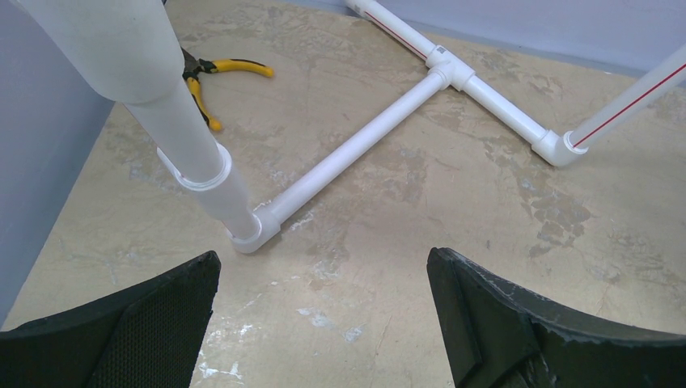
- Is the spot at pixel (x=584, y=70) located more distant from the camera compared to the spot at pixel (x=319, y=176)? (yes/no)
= yes
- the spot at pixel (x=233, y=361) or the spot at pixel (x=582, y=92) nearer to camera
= spot at pixel (x=233, y=361)
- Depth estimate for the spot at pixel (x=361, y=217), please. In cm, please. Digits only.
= 40.9
